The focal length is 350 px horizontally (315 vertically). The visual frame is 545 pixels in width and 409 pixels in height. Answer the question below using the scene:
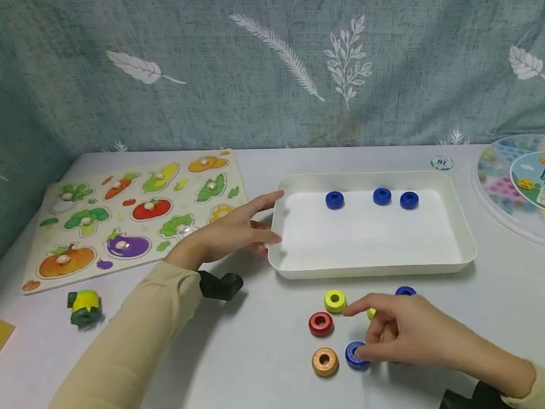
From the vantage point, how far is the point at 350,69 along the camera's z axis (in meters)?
0.546

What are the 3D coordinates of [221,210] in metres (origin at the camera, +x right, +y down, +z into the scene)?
(-0.074, 0.010, 0.568)

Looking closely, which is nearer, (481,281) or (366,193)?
(481,281)

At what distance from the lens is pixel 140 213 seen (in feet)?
1.936

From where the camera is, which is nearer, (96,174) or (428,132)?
(428,132)

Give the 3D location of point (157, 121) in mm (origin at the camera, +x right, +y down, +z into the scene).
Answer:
(-196, -162, 670)

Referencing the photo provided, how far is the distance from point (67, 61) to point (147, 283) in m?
0.428

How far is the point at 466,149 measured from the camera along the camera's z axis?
0.586 meters

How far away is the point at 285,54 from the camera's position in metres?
0.545

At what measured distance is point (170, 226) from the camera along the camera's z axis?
22.10 inches

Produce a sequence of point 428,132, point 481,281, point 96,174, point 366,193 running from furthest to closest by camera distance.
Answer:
1. point 96,174
2. point 428,132
3. point 366,193
4. point 481,281

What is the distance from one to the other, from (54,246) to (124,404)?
0.335 m

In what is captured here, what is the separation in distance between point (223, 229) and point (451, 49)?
0.463 meters

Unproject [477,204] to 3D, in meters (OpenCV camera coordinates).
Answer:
(0.316, 0.001, 0.495)

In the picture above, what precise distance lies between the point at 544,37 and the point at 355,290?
1.718 feet

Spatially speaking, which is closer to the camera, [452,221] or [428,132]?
[452,221]

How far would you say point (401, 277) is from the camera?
1.484ft

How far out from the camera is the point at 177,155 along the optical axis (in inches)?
27.09

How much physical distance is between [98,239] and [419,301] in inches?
18.01

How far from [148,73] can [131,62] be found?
0.027m

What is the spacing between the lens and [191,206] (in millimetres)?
584

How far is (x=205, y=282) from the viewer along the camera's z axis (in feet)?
1.359

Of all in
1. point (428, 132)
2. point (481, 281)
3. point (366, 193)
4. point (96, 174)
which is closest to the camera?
point (481, 281)
